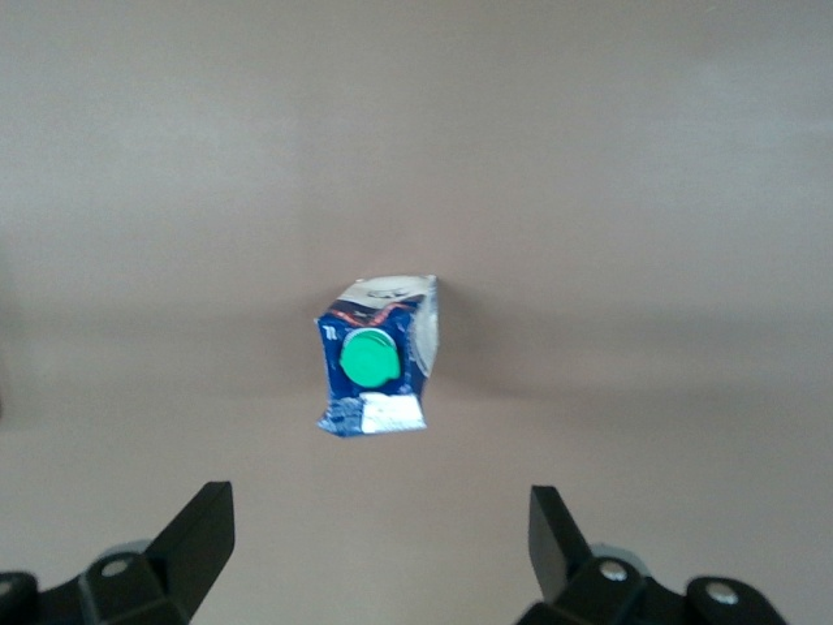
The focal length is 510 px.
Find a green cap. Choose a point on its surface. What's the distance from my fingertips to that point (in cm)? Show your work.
Where the fingertips would meet: pixel (386, 498), depth ≈ 16.4 cm
Green cap: pixel (368, 361), depth ≈ 29.9 cm
Ahead = object depth - fingertip depth = 29.9 - 16.4 = 13.5 cm
Right of the fingertips ≈ -1.9 cm
Down from the fingertips ≈ -3.2 cm
Straight-line distance = sqrt(ahead^2 + right^2 + down^2) = sqrt(13.5^2 + (-1.9)^2 + (-3.2)^2) = 14.0 cm
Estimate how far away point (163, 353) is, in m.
0.511
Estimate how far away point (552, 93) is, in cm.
43.8
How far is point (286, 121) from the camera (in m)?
0.456
